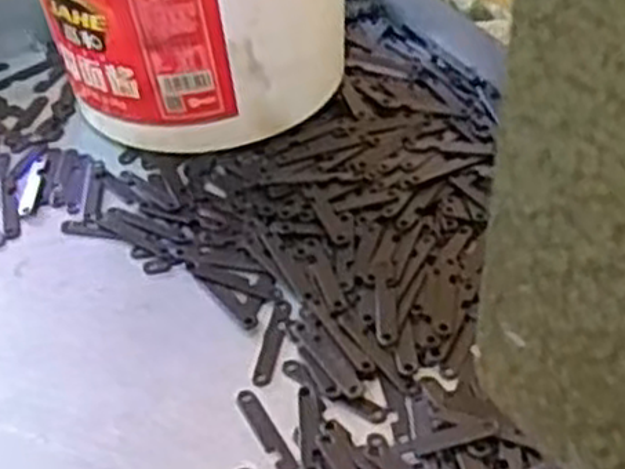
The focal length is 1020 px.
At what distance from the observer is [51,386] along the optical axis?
43.3 centimetres

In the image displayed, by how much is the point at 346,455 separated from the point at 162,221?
7.06 inches

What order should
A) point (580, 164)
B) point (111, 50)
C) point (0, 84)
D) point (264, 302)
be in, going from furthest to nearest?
1. point (0, 84)
2. point (111, 50)
3. point (264, 302)
4. point (580, 164)

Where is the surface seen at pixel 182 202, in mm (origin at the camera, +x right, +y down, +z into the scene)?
(-68, -17, 533)

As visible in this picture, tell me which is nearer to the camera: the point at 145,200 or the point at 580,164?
the point at 580,164

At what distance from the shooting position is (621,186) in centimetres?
7.9

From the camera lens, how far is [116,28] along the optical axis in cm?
51.3

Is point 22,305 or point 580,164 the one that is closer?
point 580,164

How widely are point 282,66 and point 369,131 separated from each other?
0.06 meters

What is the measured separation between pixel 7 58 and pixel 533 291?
60.3 centimetres

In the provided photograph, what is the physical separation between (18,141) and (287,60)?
16.8 cm

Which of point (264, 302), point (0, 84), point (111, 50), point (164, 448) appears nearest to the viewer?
point (164, 448)

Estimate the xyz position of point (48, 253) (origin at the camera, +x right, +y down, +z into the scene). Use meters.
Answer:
(-0.130, 0.009, 0.504)

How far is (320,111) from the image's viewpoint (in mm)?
573

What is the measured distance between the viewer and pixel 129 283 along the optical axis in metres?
0.48

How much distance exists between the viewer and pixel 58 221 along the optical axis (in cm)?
52.5

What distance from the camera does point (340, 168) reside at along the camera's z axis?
1.748ft

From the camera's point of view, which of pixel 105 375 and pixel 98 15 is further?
pixel 98 15

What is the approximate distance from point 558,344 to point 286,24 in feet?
1.44

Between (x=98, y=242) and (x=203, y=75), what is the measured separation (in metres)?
0.10

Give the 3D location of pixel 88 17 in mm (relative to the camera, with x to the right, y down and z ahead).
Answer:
(-113, -109, 515)

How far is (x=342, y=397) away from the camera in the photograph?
42.2 cm

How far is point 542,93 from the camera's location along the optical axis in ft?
0.28
